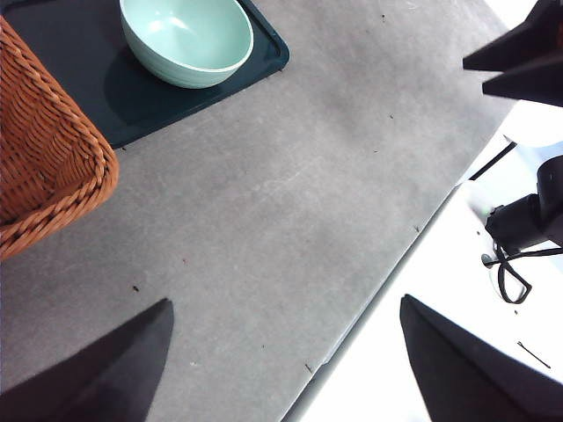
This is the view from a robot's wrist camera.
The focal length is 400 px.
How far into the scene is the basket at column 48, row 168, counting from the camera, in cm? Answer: The basket at column 48, row 168 sits about 29.7cm away.
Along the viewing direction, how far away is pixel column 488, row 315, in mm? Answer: Pixel column 488, row 315 sits about 471mm away.
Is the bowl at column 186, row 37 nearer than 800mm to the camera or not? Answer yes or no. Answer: Yes.
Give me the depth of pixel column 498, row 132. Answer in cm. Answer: Somewhere near 65.6cm.
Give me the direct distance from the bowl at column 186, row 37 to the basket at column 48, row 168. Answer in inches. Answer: 8.2in
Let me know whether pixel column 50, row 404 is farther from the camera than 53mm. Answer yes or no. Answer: Yes.
